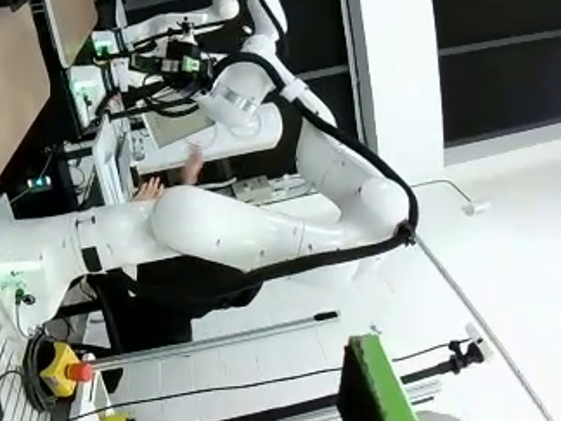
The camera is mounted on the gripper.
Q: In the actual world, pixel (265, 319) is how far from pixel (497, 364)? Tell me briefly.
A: Just about 162 cm.
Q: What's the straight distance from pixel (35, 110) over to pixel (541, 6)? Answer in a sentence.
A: They're about 552 cm apart.
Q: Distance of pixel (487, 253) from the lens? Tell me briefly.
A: Close to 450 cm.
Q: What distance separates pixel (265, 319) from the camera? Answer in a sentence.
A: The camera is 435 cm from pixel (265, 319).
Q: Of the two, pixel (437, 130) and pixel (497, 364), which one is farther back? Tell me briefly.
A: Looks like pixel (437, 130).
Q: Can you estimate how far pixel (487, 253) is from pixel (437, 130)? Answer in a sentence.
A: I'd say 138 cm.
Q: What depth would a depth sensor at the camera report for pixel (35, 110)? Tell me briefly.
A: About 93 cm.
